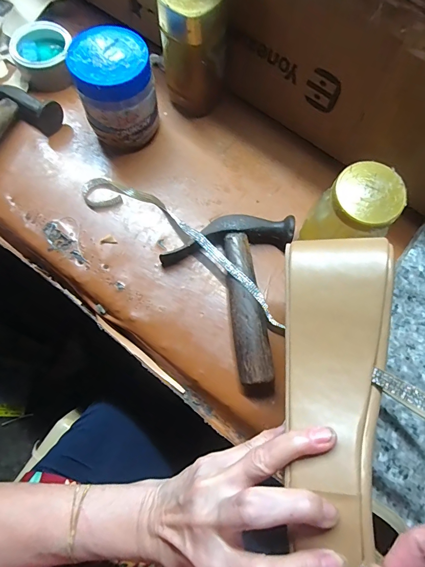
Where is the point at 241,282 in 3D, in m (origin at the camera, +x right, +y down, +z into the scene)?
(0.027, -0.001, 0.322)

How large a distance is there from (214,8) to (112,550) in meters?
0.44

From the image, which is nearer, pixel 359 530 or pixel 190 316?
pixel 359 530

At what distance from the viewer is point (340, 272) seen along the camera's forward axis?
23.1cm

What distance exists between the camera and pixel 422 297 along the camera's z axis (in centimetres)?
32.5

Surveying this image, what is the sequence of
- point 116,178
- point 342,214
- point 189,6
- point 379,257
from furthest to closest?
point 116,178 > point 189,6 > point 342,214 > point 379,257

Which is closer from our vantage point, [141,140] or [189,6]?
[189,6]

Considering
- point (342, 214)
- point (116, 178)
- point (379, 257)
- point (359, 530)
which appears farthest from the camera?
point (116, 178)

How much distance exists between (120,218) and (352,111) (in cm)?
25.3

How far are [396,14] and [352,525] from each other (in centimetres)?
33.3

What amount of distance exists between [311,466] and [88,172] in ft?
1.13

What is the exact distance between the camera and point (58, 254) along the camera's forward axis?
34.7 cm

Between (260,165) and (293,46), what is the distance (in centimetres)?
11.3

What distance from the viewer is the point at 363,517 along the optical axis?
18.7 centimetres

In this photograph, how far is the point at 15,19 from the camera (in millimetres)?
423

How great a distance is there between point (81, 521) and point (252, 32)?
45.1 cm

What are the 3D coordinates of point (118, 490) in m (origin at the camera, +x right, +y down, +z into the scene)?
(-0.070, 0.154, 0.260)

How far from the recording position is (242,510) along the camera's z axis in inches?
6.94

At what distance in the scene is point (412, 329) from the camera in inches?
12.35

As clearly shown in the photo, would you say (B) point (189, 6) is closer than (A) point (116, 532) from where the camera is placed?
No

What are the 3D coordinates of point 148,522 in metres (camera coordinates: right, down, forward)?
(-0.044, 0.165, 0.242)

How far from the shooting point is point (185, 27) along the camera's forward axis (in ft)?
1.05

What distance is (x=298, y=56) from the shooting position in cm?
33.9
